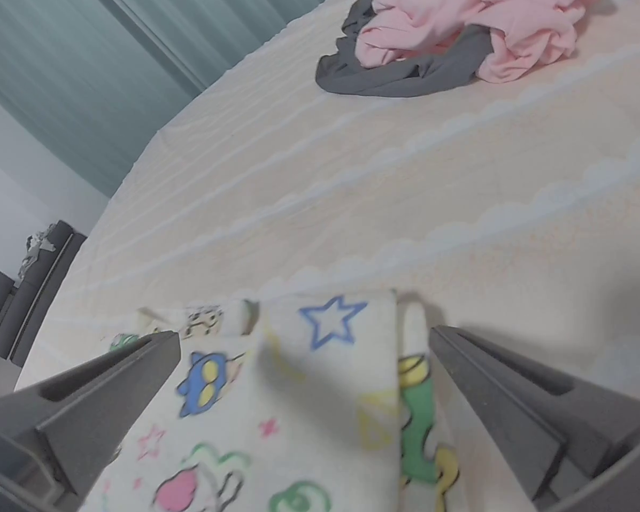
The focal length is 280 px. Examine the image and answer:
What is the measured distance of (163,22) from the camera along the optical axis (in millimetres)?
964

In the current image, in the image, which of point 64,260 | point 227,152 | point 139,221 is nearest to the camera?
point 227,152

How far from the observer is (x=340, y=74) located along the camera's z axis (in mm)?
272

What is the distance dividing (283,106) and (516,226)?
33.7cm

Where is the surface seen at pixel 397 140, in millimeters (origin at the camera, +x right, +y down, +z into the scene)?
(58, -83, 188)

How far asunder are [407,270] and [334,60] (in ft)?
0.984

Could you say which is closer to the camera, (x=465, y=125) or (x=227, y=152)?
(x=465, y=125)

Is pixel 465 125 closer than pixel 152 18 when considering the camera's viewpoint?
Yes

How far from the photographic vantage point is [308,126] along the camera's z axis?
0.274 metres

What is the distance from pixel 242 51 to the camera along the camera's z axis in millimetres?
1146

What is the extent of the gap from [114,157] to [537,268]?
2.438 meters

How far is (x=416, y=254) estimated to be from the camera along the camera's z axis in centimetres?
14.1

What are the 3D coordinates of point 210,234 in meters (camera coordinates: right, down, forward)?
(-0.113, -0.020, 0.274)

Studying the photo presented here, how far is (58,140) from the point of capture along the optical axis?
1549 mm

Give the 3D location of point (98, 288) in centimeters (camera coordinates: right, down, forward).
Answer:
(-41.2, 7.9, 43.4)

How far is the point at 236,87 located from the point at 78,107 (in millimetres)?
1686

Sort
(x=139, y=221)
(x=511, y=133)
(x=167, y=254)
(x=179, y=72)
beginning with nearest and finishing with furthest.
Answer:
(x=511, y=133), (x=167, y=254), (x=139, y=221), (x=179, y=72)

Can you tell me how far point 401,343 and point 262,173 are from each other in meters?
0.226

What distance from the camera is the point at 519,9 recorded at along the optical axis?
0.378 ft

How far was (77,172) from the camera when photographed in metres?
1.843

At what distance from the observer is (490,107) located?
152 mm

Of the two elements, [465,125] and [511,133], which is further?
[465,125]

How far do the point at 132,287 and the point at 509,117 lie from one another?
433 mm
